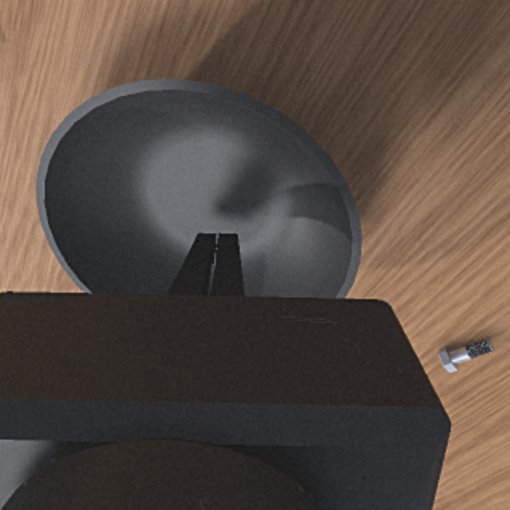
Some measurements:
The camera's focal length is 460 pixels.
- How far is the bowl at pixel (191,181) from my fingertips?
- 1 inch
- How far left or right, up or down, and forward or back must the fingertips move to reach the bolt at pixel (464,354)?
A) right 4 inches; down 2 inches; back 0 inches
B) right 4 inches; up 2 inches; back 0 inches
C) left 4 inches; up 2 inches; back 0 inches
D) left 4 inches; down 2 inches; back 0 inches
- A) right 4 inches; down 2 inches; back 0 inches
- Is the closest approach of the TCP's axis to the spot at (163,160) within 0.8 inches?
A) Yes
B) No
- B) No
